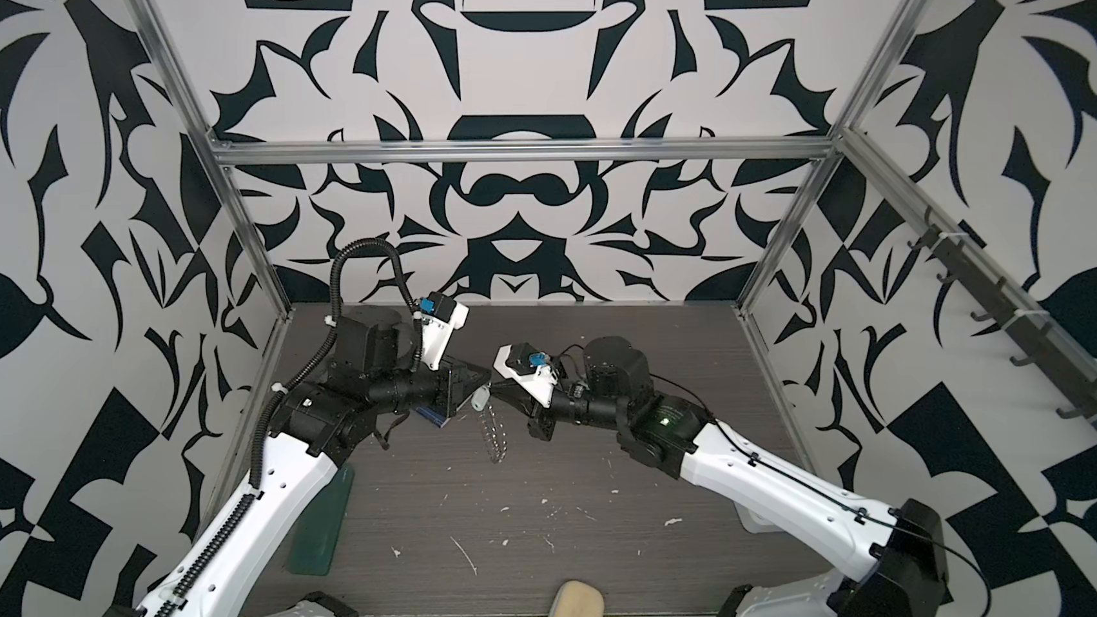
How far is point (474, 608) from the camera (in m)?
0.801
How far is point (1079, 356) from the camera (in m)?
0.555
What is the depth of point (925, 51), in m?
0.780
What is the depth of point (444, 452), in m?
1.007
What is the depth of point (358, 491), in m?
0.923
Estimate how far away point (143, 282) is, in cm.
79.2
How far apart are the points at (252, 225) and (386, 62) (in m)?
0.476
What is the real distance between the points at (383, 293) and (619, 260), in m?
0.591
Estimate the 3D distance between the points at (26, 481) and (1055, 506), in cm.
123.8
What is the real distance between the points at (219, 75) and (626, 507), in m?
1.054
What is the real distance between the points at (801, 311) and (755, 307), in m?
0.183
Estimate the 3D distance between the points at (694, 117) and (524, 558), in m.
0.867
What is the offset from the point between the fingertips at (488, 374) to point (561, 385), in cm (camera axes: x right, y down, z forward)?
9.3, 1.2, -5.4
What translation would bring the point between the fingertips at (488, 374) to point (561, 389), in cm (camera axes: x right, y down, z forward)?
9.3, 1.7, -6.0
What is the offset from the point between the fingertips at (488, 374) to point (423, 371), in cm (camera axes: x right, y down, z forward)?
-7.8, -0.7, -8.9
